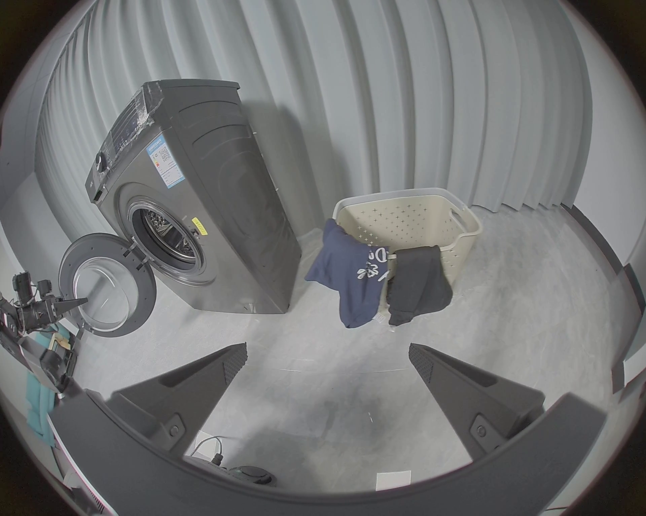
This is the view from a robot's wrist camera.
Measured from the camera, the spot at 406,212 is 56.9 cm away.
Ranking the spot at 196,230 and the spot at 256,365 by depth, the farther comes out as the spot at 256,365.
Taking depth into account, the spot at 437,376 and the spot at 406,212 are 59.3 cm apart.
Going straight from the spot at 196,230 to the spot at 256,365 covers 52.2 cm.
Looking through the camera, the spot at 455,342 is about 46.5 cm away.
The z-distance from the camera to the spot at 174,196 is 32.3 cm.
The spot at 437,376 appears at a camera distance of 6.9 cm.
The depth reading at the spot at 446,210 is 49.1 cm.
